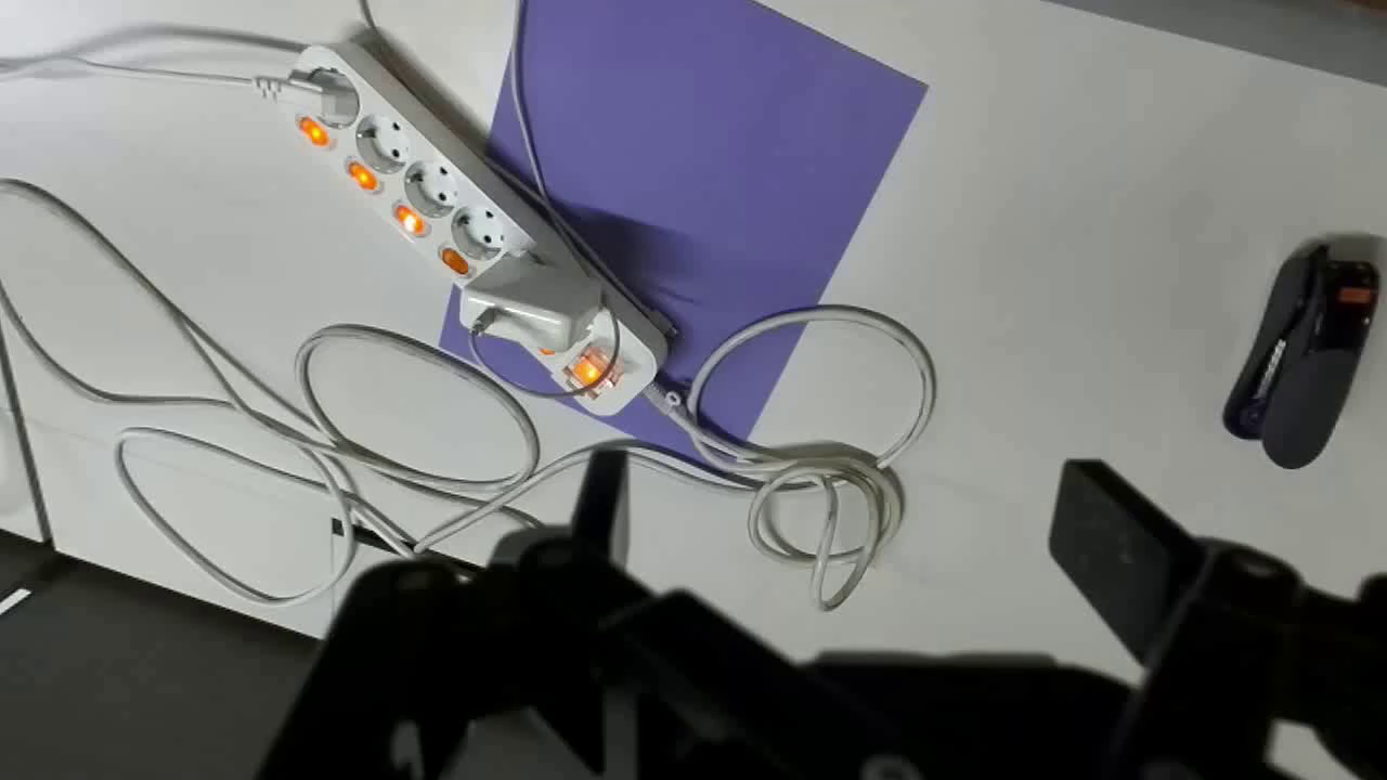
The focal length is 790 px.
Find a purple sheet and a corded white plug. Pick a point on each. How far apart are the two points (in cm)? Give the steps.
Purple sheet: at (715, 163), depth ~ 53.7 cm
Corded white plug: at (315, 99), depth ~ 51.1 cm
Difference in the image plane ~ 26.0 cm
Depth difference = 53.7 - 51.1 = 2.6 cm
Straight-line distance = sqrt(difference in the image plane**2 + depth difference**2) = sqrt(26.0**2 + 2.6**2) = 26.1 cm
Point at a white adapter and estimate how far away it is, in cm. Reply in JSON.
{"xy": [536, 298], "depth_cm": 49.6}
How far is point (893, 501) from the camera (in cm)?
62.5
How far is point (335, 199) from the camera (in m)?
0.61
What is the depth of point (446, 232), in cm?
55.9
